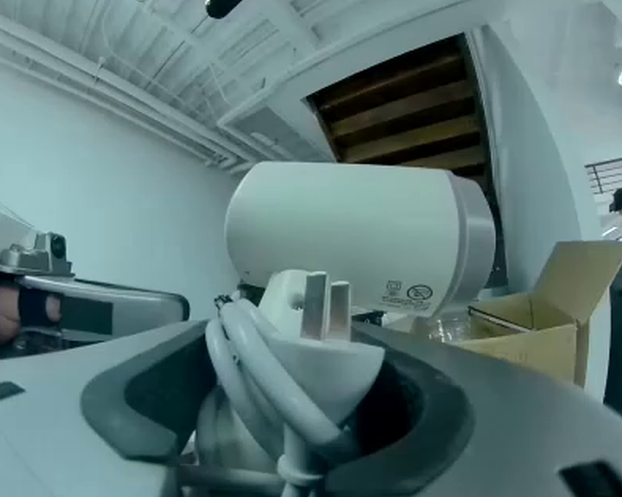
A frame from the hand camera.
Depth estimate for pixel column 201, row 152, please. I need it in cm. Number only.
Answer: 220.5
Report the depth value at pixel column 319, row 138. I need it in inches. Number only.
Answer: 82.8
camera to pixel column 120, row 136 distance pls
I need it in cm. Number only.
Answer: 159.6
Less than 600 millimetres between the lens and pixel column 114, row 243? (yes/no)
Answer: No
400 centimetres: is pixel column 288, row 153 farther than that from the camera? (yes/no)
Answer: No
